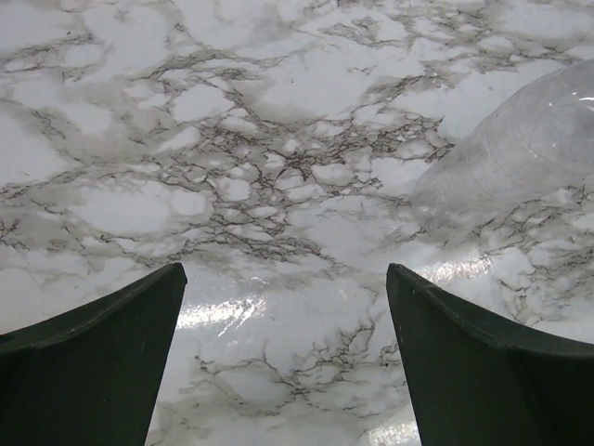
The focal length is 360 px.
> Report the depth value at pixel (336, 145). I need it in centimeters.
I'd estimate 35.6 cm.
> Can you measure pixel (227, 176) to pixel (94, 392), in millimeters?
My estimate is 263 mm.
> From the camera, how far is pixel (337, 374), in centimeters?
About 29.4 cm.
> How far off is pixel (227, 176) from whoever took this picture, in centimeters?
33.4 cm from the camera.
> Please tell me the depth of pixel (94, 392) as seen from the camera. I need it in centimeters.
It's 8.7 cm away.
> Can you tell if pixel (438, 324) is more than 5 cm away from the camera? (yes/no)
yes
